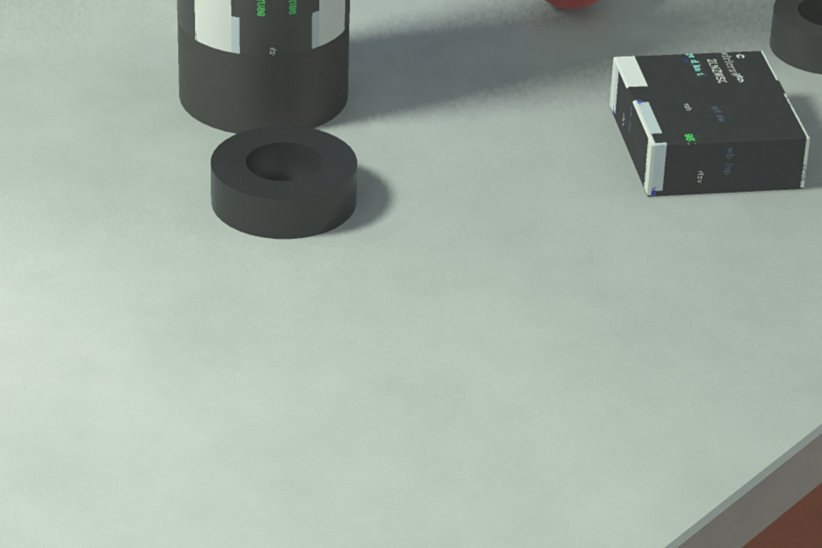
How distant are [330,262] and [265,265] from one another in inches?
1.05

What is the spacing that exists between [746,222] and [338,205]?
17.1 centimetres

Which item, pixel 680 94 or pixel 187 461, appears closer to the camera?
pixel 187 461

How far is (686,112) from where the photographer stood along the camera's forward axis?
1.14 metres

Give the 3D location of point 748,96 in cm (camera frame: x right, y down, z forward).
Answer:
(14.6, -7.7, 115.7)

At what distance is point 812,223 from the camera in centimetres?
112.1

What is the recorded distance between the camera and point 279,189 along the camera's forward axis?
1.09 meters

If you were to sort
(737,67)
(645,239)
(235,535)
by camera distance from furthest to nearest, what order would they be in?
1. (737,67)
2. (645,239)
3. (235,535)

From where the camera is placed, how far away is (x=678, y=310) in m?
1.06

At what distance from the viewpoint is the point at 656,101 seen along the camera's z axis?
3.776 feet

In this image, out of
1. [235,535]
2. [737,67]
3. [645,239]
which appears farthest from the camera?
[737,67]

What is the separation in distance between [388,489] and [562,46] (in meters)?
0.35

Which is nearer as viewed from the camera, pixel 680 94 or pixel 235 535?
pixel 235 535

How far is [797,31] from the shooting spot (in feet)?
4.02

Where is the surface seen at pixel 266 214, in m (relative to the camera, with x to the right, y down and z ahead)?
(-0.059, -0.024, 1.092)

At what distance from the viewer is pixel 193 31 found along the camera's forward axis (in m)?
1.16

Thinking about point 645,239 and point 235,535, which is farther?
point 645,239

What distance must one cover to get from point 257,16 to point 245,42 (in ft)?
0.04

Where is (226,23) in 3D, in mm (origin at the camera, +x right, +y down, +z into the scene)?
(-79, -107, 1141)

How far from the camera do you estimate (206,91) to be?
116.6cm

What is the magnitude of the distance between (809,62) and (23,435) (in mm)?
440

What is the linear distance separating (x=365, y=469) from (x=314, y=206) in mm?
161

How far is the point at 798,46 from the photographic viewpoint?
4.034ft
